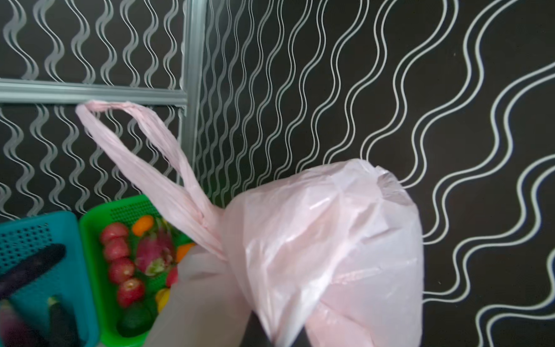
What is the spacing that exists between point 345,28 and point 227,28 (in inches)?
11.30

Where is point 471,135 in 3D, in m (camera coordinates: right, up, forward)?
(0.170, 0.031, 0.185)

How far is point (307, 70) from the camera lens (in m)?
0.30

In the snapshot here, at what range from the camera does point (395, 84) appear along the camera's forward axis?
22.0cm

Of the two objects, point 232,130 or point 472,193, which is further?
point 232,130

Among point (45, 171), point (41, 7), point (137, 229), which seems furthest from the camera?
point (137, 229)

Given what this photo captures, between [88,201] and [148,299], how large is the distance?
11.67 inches

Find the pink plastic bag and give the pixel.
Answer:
(325, 243)

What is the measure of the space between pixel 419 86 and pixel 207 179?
21.58 inches

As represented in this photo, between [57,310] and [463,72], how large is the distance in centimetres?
72.8

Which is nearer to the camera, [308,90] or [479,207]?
[479,207]

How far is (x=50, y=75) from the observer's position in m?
0.39

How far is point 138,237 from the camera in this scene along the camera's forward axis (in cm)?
59.2

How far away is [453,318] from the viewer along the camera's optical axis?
22.2 centimetres

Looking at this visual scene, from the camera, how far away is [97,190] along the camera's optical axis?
0.55 meters

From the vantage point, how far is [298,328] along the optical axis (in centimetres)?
6.5

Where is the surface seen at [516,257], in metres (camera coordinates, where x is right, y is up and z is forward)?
(0.199, -0.065, 0.180)

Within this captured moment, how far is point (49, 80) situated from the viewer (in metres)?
0.40
